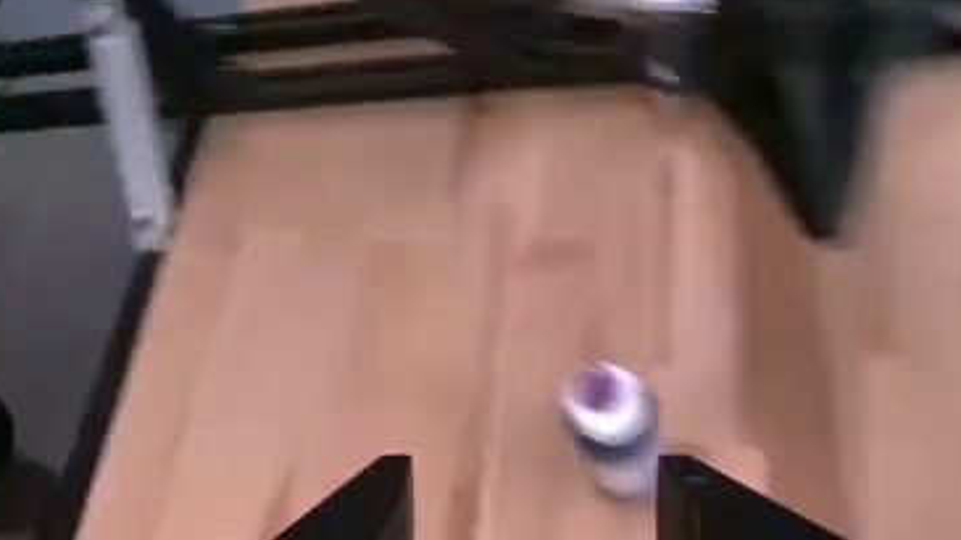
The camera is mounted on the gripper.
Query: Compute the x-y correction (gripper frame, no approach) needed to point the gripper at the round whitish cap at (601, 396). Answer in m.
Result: 0.043 meters right, 0.074 meters down
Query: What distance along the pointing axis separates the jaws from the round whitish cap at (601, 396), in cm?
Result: about 19.5 centimeters
